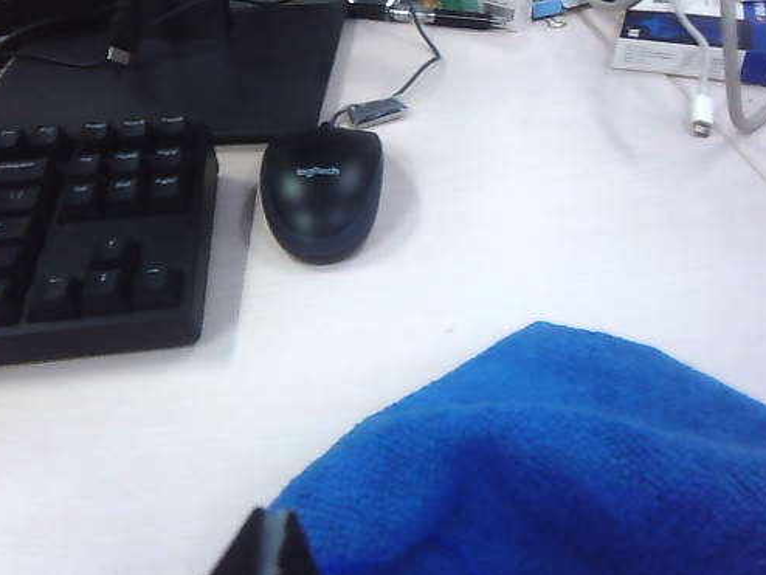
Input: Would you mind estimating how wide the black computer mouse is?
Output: 5.7 cm.
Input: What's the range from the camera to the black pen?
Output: 58.2 cm.
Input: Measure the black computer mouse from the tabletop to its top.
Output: 3.6 cm.
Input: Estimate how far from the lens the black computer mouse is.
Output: 32.5 cm.
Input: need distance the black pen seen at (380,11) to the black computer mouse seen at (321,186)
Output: 30.7 cm.
